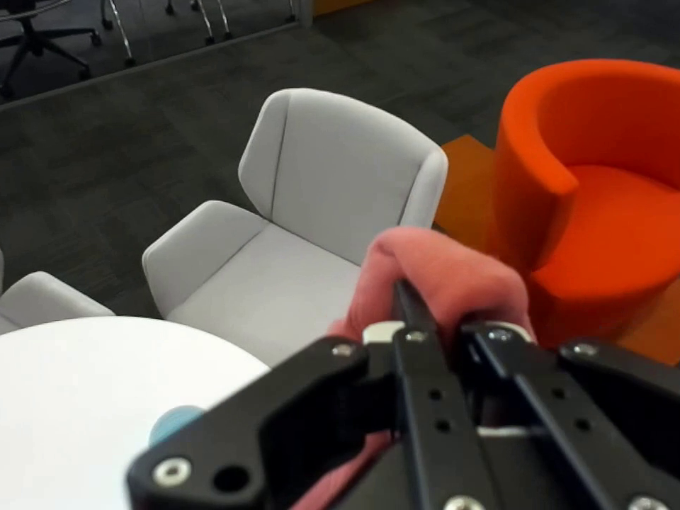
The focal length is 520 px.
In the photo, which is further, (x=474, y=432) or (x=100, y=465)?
(x=100, y=465)

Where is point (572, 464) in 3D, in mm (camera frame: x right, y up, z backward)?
(35, -32, -80)

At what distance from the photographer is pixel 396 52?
11.947 feet

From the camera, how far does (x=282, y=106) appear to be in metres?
1.390

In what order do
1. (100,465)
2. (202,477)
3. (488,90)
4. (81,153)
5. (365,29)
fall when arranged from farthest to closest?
(365,29)
(488,90)
(81,153)
(100,465)
(202,477)

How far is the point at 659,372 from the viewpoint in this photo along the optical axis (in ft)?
0.367

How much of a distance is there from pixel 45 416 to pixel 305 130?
2.900 feet

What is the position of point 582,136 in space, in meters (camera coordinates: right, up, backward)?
(0.766, 0.376, -1.659)

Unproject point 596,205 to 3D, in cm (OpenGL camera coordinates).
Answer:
(84.4, 16.5, -172.6)

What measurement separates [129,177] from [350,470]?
269.2 centimetres

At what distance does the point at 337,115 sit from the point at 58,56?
280.7cm

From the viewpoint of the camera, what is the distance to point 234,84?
10.535 feet

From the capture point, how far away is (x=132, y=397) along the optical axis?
89.9cm

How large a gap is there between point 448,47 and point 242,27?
148.2cm

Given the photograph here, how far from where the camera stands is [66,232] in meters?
2.286

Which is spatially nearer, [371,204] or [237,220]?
[371,204]

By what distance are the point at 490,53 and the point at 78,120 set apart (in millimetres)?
2753

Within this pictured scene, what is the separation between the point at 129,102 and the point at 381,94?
1504 mm

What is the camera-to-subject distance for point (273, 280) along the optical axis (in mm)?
1490

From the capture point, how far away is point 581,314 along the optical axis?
162.6cm

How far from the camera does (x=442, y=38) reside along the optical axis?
383.3 cm

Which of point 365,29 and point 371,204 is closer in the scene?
point 371,204

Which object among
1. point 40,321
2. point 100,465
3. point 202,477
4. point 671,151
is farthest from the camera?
point 671,151
